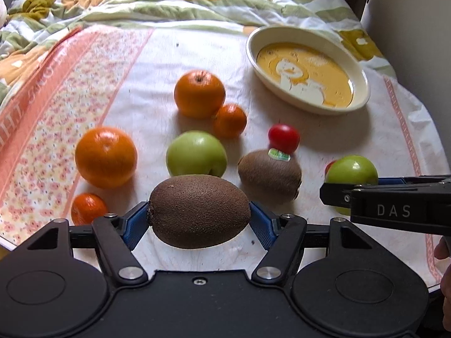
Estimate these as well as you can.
Suppose a laser rangefinder on the camera measures both. Which reflection returns later, the small orange @ [105, 152] or the kiwi @ [193, 211]?
(a) the kiwi
(b) the small orange

(b) the small orange

Which fits the blank to make this true, farther from or closer to: 'the small orange @ [105, 152] is ___ the camera than the kiwi @ [193, 211]'?
(a) farther from
(b) closer to

(a) farther from

Along the camera's left-right direction, which way would the small orange @ [105, 152] have to move to get closer to the kiwi @ [193, 211]: right or left?
(a) left
(b) right

(b) right

